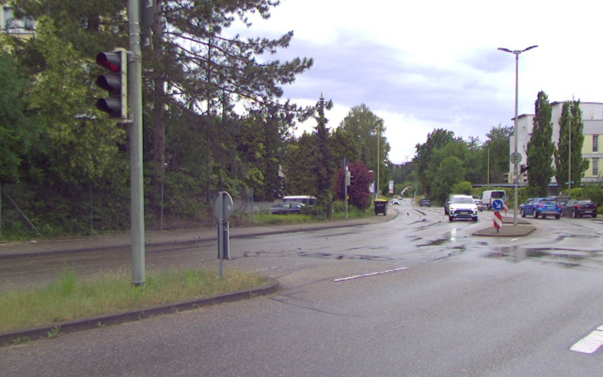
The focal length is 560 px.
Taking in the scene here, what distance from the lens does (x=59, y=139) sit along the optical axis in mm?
15607

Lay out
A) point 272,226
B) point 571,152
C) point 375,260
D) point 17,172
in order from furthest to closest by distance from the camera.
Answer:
point 571,152 → point 272,226 → point 17,172 → point 375,260

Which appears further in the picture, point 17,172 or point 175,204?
point 175,204

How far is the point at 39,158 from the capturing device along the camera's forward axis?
17.4 metres

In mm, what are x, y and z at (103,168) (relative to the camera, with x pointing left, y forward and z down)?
(5936, 16386, -589)

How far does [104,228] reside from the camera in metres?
18.4

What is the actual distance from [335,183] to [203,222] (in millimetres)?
18676

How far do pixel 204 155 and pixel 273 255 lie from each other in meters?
10.3

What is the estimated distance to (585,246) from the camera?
17.4 m

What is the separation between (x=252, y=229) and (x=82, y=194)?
8269 mm

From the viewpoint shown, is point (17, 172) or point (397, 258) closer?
point (397, 258)

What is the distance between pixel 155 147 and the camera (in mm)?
21680

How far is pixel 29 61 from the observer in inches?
865

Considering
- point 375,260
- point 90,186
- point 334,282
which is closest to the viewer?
point 334,282

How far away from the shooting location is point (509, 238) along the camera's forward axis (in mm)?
20231

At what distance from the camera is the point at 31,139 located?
53.2 ft

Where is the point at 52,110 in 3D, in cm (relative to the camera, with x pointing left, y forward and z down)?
(766, 1683, -230)

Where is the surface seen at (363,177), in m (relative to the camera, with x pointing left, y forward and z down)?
(-4.40, 39.92, -0.77)

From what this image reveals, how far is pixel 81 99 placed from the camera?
16.3 meters

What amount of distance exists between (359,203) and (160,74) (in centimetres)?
2340

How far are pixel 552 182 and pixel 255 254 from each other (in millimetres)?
65444

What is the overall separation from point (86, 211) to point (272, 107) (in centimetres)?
770
